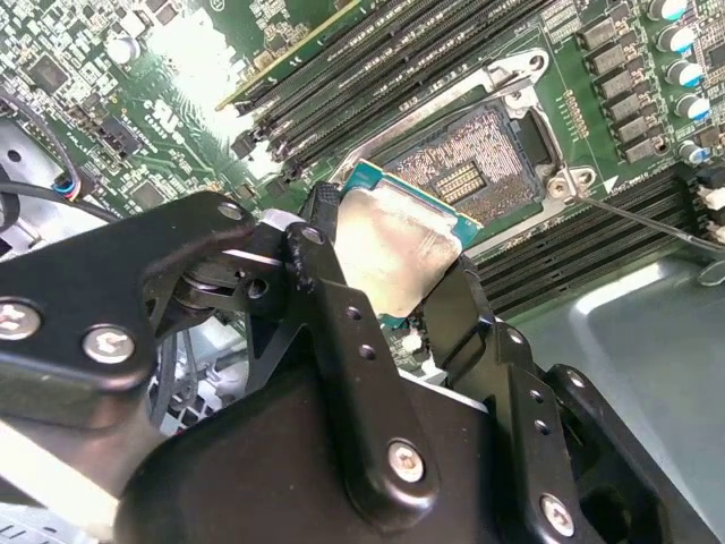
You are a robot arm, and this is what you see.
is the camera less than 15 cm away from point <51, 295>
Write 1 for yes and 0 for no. 1
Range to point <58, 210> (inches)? 8.8 in
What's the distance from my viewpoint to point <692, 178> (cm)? 18.1 cm
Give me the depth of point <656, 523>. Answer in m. 0.080 m
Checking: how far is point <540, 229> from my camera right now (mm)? 211 mm
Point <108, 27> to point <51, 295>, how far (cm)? 15.0 cm
